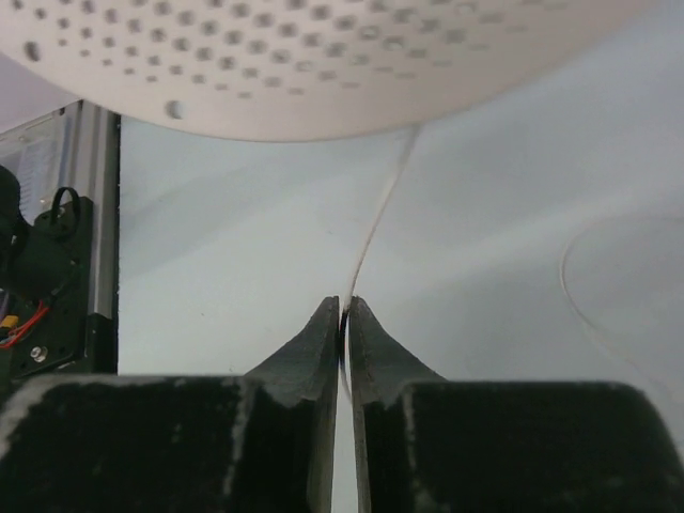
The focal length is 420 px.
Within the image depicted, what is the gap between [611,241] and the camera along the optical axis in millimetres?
311

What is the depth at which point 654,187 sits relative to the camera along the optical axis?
32.3 centimetres

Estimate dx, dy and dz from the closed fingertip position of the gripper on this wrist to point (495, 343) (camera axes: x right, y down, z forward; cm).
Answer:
(10.7, 4.3, 14.7)

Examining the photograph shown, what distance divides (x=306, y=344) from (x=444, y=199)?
292 millimetres

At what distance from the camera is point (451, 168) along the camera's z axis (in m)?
0.380

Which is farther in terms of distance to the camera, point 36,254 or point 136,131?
point 136,131

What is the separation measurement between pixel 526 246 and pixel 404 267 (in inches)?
3.79

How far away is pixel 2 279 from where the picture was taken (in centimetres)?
36.6

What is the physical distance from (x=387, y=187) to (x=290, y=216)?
96 millimetres

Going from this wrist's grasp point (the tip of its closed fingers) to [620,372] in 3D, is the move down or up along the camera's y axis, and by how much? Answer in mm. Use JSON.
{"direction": "down", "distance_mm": 56}

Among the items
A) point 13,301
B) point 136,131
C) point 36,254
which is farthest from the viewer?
point 136,131

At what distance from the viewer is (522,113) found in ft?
1.283

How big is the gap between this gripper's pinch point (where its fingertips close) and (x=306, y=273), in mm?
218

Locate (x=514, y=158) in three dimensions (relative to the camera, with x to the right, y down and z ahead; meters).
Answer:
(0.148, -0.089, 0.368)

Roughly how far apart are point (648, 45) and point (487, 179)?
212 mm

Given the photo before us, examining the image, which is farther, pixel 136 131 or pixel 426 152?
pixel 136 131

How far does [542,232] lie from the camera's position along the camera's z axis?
32.8 centimetres

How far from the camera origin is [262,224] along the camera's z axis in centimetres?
40.3

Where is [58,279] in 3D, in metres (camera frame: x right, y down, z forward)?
(-0.282, 0.020, 0.404)

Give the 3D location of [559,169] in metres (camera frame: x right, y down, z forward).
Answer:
(0.180, -0.076, 0.352)

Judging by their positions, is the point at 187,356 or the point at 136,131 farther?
the point at 136,131

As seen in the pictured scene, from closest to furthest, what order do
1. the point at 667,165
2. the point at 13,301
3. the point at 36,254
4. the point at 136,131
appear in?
the point at 667,165, the point at 36,254, the point at 13,301, the point at 136,131

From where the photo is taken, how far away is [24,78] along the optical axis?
0.566 metres

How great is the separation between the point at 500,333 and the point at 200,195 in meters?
0.328

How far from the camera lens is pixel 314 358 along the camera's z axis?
0.296 ft

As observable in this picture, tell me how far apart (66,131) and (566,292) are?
64.4cm

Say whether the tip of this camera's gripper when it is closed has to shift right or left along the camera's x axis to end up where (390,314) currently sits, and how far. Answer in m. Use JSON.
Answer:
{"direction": "right", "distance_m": 0.035}
